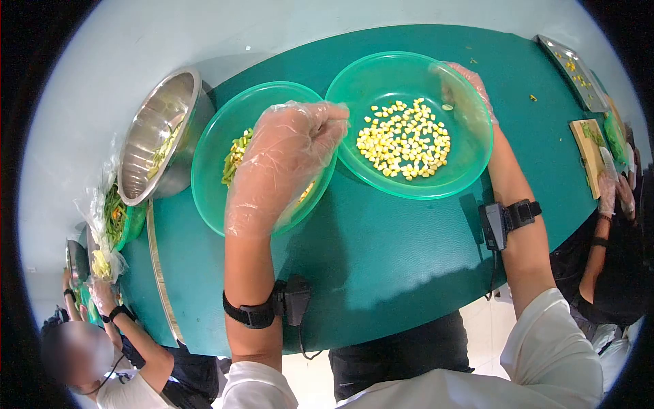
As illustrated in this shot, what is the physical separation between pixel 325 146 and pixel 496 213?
0.812 ft

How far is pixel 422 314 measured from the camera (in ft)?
0.930

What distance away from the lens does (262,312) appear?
201 millimetres

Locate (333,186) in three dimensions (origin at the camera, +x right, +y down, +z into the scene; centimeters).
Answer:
(-0.7, -4.4, 31.2)

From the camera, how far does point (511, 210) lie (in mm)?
230

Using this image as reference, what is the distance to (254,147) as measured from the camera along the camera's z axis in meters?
0.160

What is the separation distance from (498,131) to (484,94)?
2.49 inches

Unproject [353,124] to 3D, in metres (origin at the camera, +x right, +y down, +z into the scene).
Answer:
(0.023, -0.142, 0.302)

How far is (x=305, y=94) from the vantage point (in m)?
0.257

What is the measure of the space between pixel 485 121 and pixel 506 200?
12.1 centimetres

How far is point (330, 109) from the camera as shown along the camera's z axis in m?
0.185

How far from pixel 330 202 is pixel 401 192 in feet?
0.367

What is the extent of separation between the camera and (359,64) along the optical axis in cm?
25.3

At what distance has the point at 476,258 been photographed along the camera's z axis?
0.279 meters

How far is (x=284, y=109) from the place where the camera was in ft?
0.514

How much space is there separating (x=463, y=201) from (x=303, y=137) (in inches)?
10.34

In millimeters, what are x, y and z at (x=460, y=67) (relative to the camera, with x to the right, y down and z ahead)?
(200, -244, 235)

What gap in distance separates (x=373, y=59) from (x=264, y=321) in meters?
0.384
